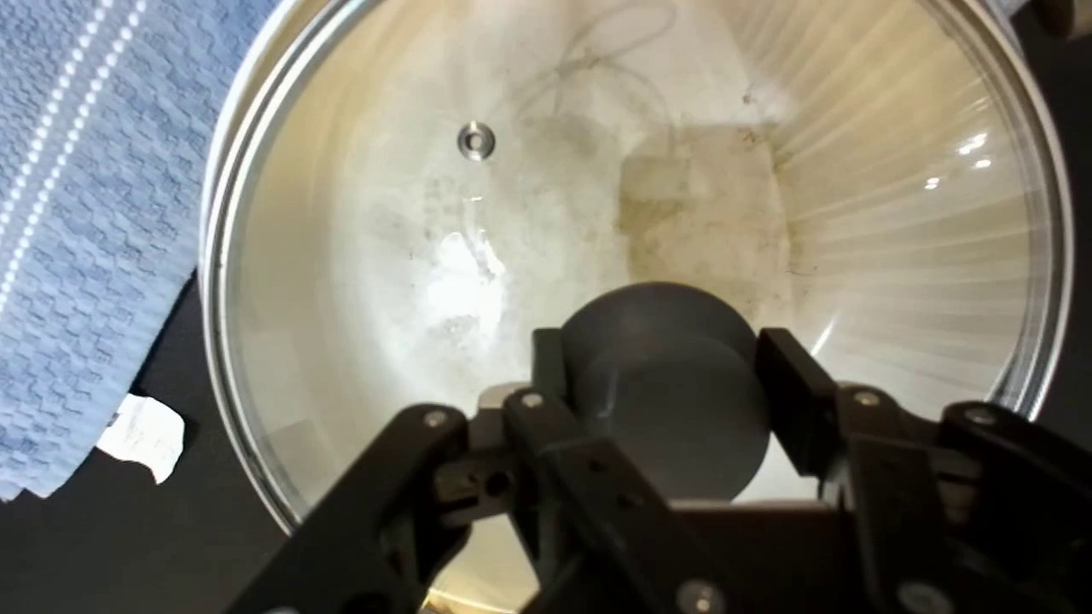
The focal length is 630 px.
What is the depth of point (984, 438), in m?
0.112
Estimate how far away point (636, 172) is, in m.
0.255
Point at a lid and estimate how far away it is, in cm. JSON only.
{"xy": [506, 156], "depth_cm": 25.0}
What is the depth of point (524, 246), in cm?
26.3
